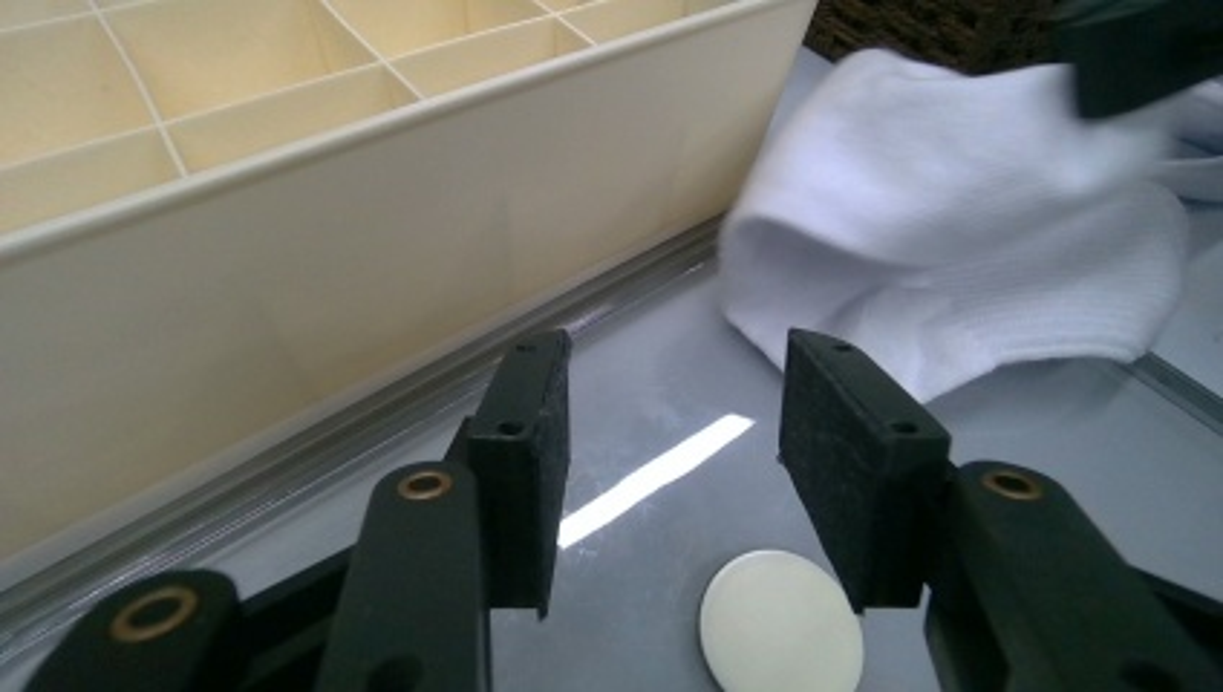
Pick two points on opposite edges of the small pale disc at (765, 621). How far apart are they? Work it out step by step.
Physical span ~ 3.5 cm
Opposite edges: (699, 621), (858, 621)
Span in pixels = 858 - 699 = 159 px
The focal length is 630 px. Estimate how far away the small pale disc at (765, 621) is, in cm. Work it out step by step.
Distance from the camera = focal length * physical span / span in pixels = 630 * 3.5 / 159 = 13.9 cm
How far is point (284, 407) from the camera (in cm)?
15.0
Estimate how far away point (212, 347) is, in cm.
12.4
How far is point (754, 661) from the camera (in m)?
0.13
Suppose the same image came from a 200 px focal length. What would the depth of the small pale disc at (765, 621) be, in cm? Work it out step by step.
Distance from the camera = focal length * physical span / span in pixels = 200 * 3.5 / 159 = 4.4 cm
